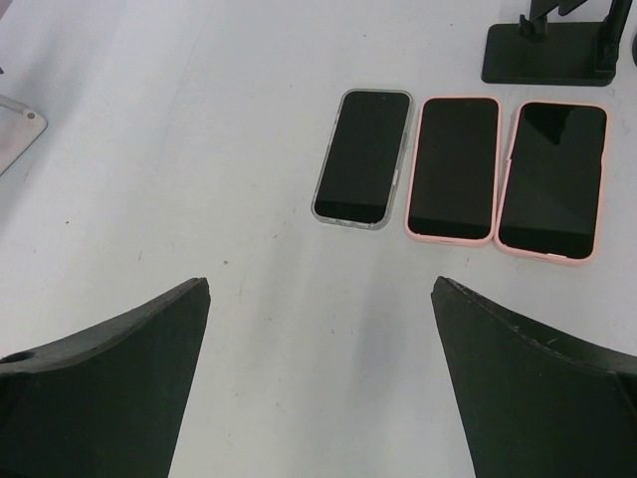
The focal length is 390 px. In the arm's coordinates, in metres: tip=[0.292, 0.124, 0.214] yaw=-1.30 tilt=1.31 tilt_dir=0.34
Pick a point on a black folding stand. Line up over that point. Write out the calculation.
Black folding stand: at (530, 52)
Spot straight below the gripper: (383, 354)
Gap right in the image: about 0.166 m
Gap up in the image: about 0.280 m
Image right, in the arm's axes = (cos(yaw), sin(yaw)) = (cos(-1.30), sin(-1.30)) = (0.267, -0.964)
Image up, in the arm's axes = (-sin(yaw), cos(yaw)) = (0.964, 0.267)
Move = gap right * image right + gap up * image up = 0.166 * (0.267, -0.964) + 0.280 * (0.964, 0.267) = (0.314, -0.085) m
Target = tip + move = (0.292, 0.124) + (0.314, -0.085) = (0.606, 0.039) m
Distance to move = sqrt(0.314^2 + (-0.085)^2) = 0.325 m
Lined up before the move (within 0.02 m)? 0.325 >= 0.02, so no
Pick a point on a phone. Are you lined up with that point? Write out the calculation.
Phone: at (361, 166)
Spot straight below the gripper: (383, 354)
Gap right in the image: about -0.007 m
Gap up in the image: about 0.175 m
Image right, in the arm's axes = (cos(yaw), sin(yaw)) = (cos(-1.30), sin(-1.30)) = (0.267, -0.964)
Image up, in the arm's axes = (-sin(yaw), cos(yaw)) = (0.964, 0.267)
Move = gap right * image right + gap up * image up = -0.007 * (0.267, -0.964) + 0.175 * (0.964, 0.267) = (0.167, 0.053) m
Target = tip + move = (0.292, 0.124) + (0.167, 0.053) = (0.459, 0.177) m
Distance to move = sqrt(0.167^2 + 0.053^2) = 0.175 m
Lined up (within 0.02 m)? 0.175 >= 0.02, so no
